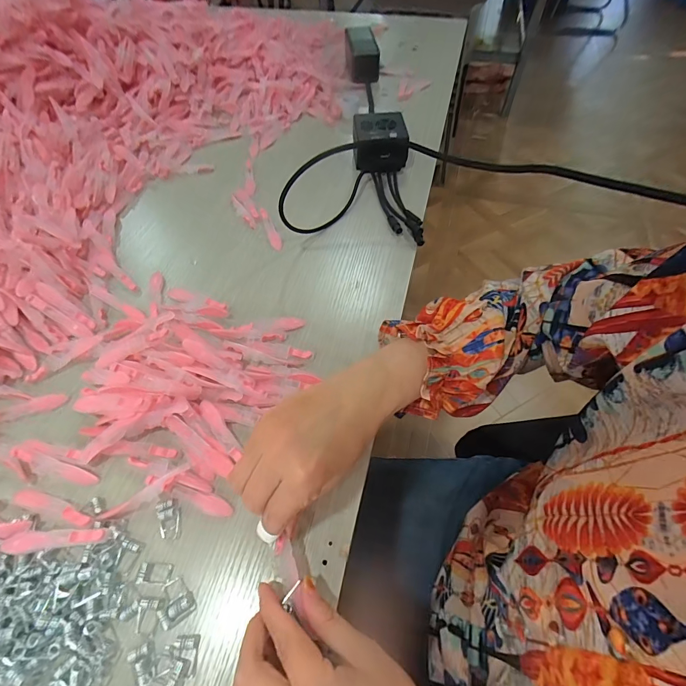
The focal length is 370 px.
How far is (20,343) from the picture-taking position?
38.5 centimetres

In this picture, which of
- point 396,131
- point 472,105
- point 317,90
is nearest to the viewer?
point 396,131

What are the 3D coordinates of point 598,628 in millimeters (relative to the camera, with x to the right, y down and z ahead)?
(133, 149, 194)

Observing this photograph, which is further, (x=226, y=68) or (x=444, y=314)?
(x=226, y=68)

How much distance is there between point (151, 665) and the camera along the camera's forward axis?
247 mm

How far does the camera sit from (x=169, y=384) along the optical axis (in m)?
0.334

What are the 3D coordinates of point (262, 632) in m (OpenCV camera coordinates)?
(-0.050, 0.182, 0.234)

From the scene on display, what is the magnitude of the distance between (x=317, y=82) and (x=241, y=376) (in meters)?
0.610

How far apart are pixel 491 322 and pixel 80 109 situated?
0.698 meters

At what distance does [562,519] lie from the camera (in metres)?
0.231

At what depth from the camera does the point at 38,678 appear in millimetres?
241

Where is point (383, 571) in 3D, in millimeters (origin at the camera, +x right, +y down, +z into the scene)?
(49, 279, 453)

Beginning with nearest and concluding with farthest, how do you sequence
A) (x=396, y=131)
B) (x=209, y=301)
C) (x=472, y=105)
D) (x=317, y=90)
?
(x=209, y=301) → (x=396, y=131) → (x=317, y=90) → (x=472, y=105)

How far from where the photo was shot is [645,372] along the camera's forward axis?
0.715ft

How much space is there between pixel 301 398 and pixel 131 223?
0.406 meters

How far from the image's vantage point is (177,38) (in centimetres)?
69.9

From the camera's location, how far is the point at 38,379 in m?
0.371

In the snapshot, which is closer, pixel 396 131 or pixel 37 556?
pixel 37 556

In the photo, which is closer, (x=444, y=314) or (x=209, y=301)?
(x=444, y=314)

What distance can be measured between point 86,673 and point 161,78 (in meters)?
0.800

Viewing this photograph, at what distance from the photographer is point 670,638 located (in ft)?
0.535

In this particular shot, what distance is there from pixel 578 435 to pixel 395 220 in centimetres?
32.6

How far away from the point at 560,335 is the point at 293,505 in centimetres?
23.9
